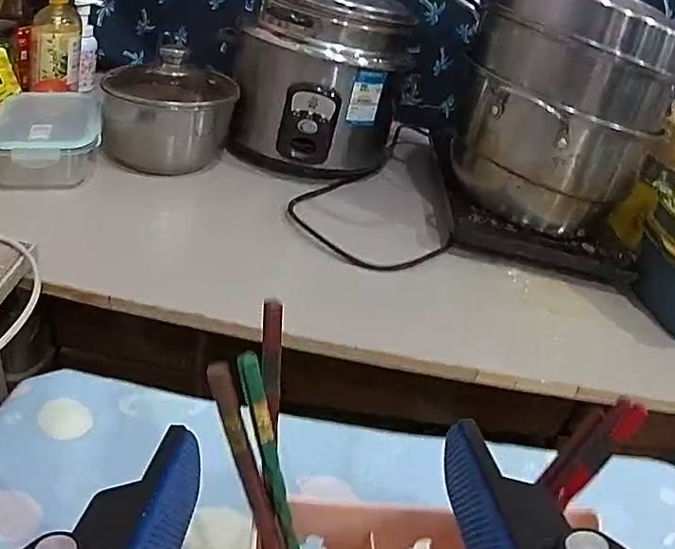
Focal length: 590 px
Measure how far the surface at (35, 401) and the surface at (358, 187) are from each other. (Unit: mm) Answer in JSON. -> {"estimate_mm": 529}
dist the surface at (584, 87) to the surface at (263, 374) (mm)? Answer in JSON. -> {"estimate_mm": 548}
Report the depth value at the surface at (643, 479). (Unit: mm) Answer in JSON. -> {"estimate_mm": 501}
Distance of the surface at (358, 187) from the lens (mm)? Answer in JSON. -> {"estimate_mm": 821}
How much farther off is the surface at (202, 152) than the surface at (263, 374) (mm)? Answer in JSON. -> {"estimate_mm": 499}
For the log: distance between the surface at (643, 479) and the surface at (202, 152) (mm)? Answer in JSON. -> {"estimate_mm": 649}
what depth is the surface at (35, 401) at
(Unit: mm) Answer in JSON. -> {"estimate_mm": 441}
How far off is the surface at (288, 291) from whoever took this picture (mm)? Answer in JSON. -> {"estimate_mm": 585}
